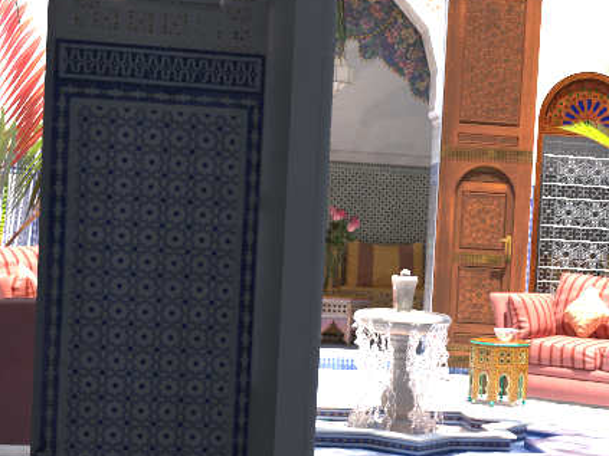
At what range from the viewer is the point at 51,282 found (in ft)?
9.69

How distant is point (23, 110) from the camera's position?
6.65 m

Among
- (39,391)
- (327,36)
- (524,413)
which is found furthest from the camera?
(524,413)

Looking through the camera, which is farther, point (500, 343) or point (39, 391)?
point (500, 343)

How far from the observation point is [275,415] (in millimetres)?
2997

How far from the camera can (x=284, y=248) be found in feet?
8.87

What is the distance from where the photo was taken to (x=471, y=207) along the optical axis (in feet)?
25.1

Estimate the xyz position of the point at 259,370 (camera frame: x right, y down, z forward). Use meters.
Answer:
(-0.10, 0.34, 3.00)

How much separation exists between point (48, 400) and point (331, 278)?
18.6ft

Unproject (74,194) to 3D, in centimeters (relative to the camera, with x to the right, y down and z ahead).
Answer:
(-52, -7, 296)

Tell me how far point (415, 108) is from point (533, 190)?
2.45 meters

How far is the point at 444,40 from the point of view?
7.69 metres

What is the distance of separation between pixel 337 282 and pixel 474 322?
125 centimetres

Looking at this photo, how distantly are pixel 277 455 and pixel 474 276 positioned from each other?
16.6 ft

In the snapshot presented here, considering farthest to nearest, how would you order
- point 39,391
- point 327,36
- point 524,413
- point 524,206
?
point 524,206, point 524,413, point 39,391, point 327,36

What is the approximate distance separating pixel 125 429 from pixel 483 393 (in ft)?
12.3

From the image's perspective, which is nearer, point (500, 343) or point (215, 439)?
point (215, 439)

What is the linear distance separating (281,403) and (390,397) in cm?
252

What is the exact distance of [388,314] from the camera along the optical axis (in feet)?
16.6

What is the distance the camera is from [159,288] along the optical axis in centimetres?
297

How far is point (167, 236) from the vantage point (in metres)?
2.97

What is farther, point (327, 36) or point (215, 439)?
point (215, 439)

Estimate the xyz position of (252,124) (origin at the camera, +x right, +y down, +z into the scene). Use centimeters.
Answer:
(-12, -24, 299)
